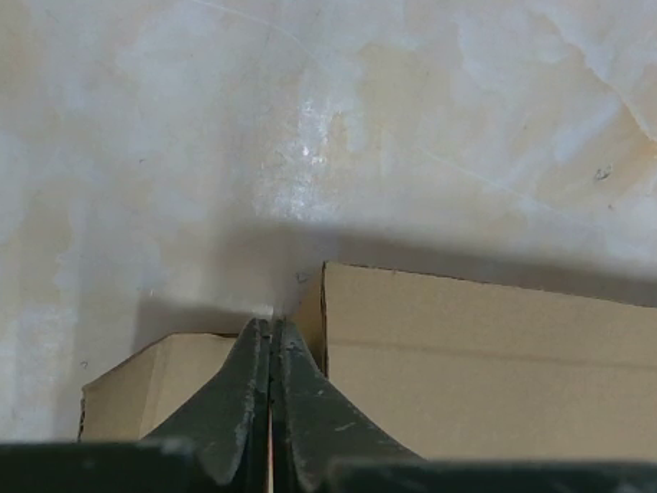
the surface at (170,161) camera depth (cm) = 15.0
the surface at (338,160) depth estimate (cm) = 16.6
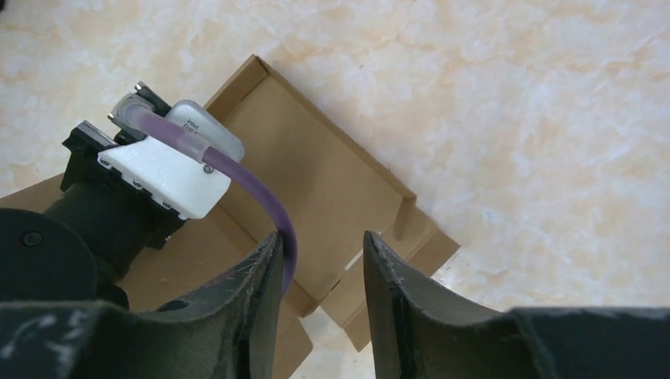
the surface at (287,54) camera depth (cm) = 34.7
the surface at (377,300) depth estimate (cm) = 11.7
